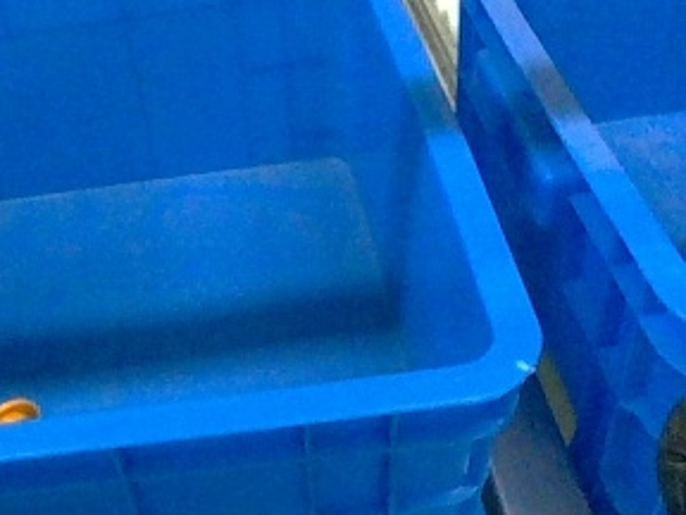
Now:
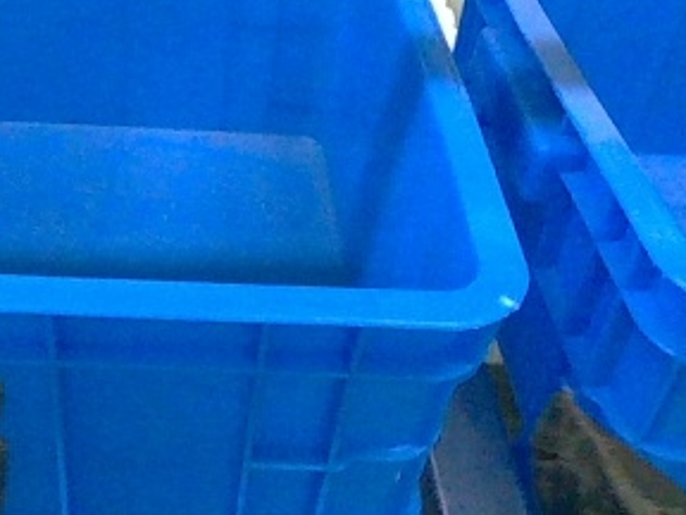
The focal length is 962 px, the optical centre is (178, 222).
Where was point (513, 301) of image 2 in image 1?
[529, 364]
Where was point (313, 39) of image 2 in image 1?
[321, 69]
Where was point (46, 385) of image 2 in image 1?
[123, 498]
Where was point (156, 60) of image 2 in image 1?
[175, 115]
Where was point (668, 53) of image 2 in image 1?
[672, 16]
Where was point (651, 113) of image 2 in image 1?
[666, 73]
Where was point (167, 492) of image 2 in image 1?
out of view
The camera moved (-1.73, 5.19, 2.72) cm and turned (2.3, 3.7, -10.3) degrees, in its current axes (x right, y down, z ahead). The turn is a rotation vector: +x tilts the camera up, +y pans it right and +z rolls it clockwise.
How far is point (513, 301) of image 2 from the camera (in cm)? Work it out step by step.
In image 1: (529, 364)
Lens distortion: small
With the camera's turn undone = (529, 364) rotated by (-2.3, -3.7, 10.3) degrees = (429, 455)
Parallax in y = 455 - 301 = 154 px
Pixels from centre = 455 - 222 = 233 px
Depth = (focal length * move down - pixels from centre * move ahead) / parallax = (962 * 5.19 - 233 * 2.72) / 154 = (4992.78 - 633.76) / 154 = 4359.02 / 154 = 28.3 cm
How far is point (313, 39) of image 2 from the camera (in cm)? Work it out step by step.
In image 1: (321, 69)
Lens distortion: small
With the camera's turn undone = (321, 69) rotated by (-2.3, -3.7, 10.3) degrees = (279, 131)
Parallax in y = 131 - 39 = 92 px
Pixels from centre = 131 - 222 = -91 px
Depth = (focal length * move down - pixels from centre * move ahead) / parallax = (962 * 5.19 - (-91) * 2.72) / 92 = (4992.78 - (-247.52)) / 92 = 5240.3 / 92 = 57.0 cm
